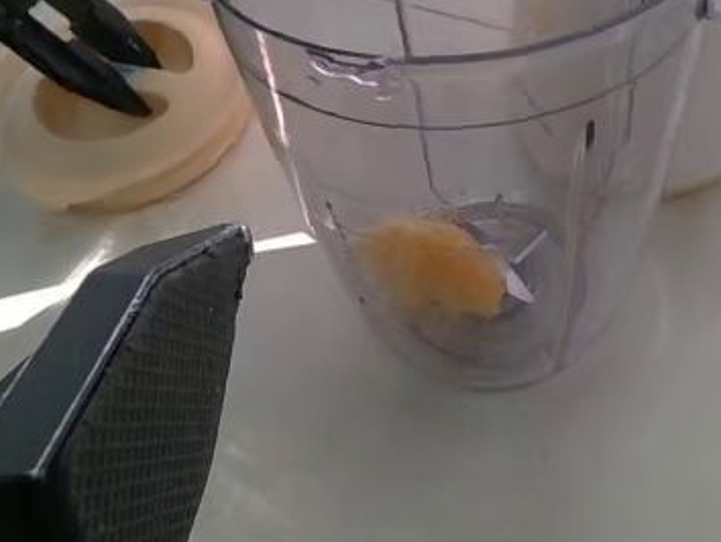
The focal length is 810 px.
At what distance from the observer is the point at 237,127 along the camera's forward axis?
393 mm

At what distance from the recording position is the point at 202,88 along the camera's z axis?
0.392 meters

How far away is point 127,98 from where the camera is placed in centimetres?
38.4

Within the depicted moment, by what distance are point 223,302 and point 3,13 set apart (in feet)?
0.981

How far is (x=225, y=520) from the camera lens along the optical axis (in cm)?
29.9

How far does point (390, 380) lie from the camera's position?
1.025ft

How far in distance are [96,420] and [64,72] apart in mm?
342

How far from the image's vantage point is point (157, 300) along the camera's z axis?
0.076 meters

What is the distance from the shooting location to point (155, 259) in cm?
8.5

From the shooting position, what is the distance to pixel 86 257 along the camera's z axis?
1.245 ft

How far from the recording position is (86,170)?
0.376m

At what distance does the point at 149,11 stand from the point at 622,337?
28.3cm

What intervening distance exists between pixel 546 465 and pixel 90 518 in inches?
9.39

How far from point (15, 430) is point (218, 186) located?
13.20 inches

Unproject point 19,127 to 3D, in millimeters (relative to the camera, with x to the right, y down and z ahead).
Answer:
(-161, -69, 394)

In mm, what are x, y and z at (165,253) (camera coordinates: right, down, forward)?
(-20, -2, 87)

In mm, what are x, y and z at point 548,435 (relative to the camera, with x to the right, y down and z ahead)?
(67, 58, 287)

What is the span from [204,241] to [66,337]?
25 millimetres
